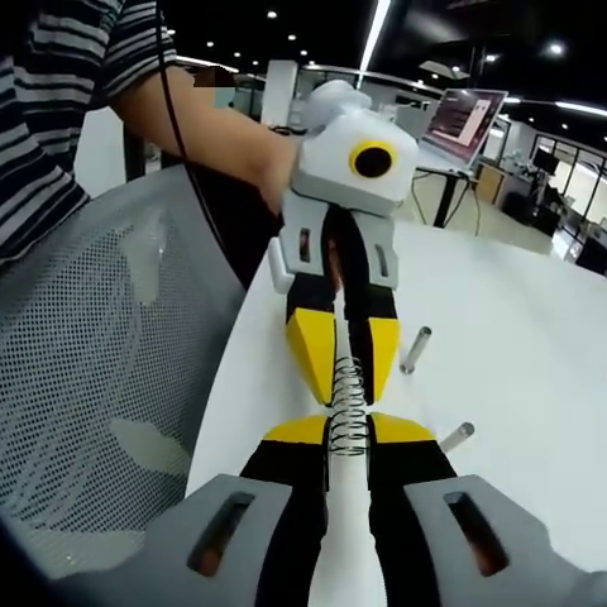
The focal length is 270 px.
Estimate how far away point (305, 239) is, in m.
0.160
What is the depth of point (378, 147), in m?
0.136
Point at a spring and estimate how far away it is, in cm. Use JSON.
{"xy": [349, 426], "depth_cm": 11.8}
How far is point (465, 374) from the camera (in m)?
0.269
